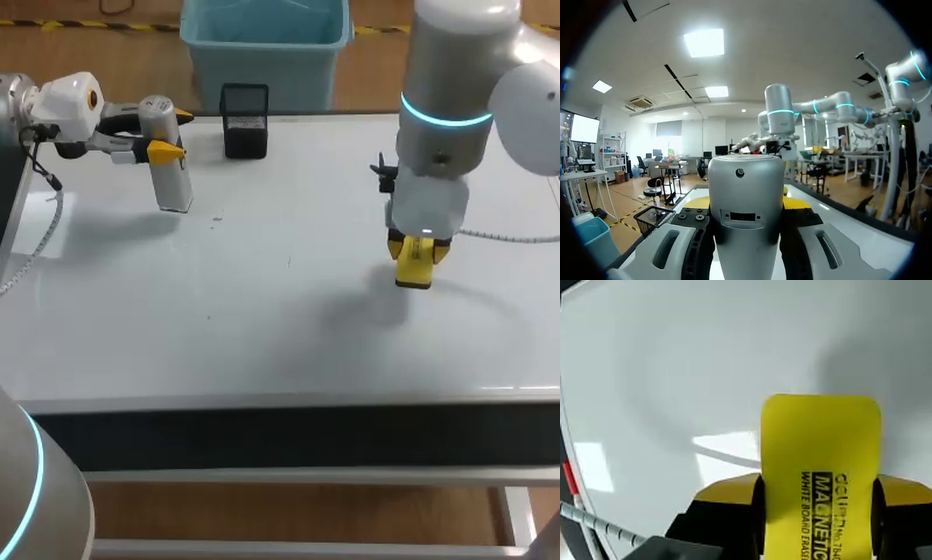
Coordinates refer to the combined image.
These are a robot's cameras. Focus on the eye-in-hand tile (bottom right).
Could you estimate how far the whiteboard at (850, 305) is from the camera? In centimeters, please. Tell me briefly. Looks like 16.0 centimeters.
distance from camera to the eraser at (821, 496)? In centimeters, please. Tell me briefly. Roughly 9.6 centimeters from the viewpoint.
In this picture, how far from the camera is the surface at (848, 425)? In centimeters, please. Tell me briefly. Roughly 9.5 centimeters.
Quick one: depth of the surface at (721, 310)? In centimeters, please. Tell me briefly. 18.7 centimeters.
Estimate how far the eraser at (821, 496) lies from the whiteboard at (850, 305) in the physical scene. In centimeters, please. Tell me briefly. ~13.1 centimeters
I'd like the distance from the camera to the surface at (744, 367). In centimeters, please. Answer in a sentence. The camera is 18.9 centimeters from the surface at (744, 367).
